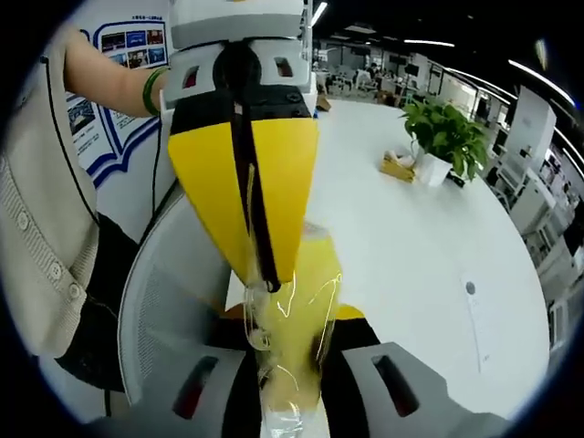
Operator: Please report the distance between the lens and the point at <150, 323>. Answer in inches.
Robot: 8.5 in
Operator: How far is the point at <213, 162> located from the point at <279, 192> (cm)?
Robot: 2.4 cm
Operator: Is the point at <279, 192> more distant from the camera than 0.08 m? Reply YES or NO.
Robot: NO
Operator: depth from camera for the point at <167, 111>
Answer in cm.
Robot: 6.4 cm
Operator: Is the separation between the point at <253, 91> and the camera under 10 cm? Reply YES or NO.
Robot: YES
